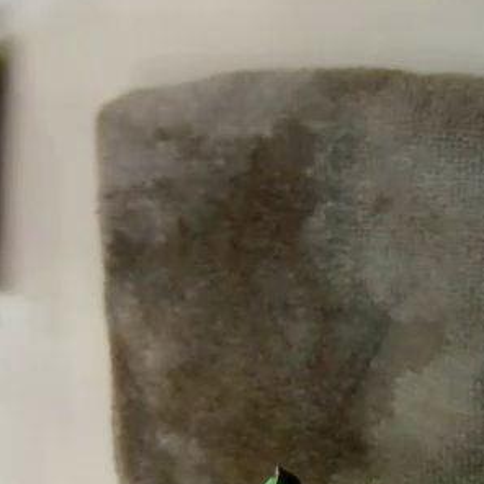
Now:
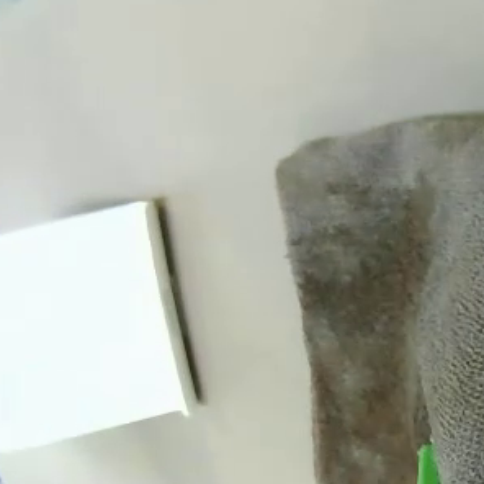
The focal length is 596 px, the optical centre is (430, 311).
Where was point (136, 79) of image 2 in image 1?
out of view
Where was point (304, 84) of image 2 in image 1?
out of view
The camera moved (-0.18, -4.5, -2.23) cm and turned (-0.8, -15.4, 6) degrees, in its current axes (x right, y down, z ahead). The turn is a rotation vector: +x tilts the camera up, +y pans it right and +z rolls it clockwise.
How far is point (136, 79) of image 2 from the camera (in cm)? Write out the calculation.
In image 1: out of view, so can't triangulate
Depth by eye ≈ 26.5 cm
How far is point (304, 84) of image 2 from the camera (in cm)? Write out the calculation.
In image 1: out of view, so can't triangulate
Depth by eye ≈ 21.0 cm
